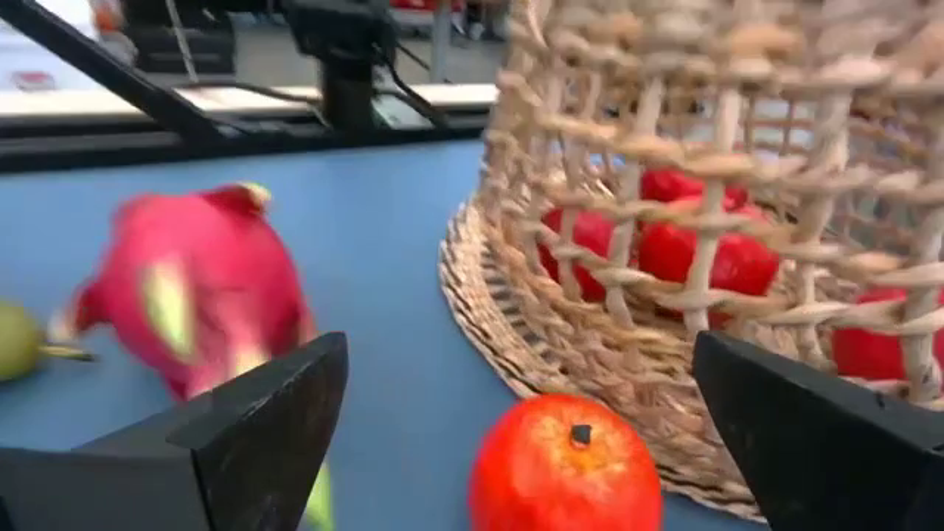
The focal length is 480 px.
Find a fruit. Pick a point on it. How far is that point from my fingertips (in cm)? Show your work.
Where the fingertips would meet: pixel (520, 348), depth ≈ 10.9 cm
Fruit: pixel (565, 478), depth ≈ 16.7 cm
Ahead = object depth − fingertip depth = 16.7 − 10.9 = 5.8 cm
Right of the fingertips ≈ 2.2 cm
Down from the fingertips ≈ 5.6 cm
Distance = √(ahead² + right² + down²) = √(5.8² + 2.2² + 5.6²) = 8.4 cm
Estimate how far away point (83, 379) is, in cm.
23.4
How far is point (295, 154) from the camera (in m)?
0.453
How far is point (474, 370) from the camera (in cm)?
27.6
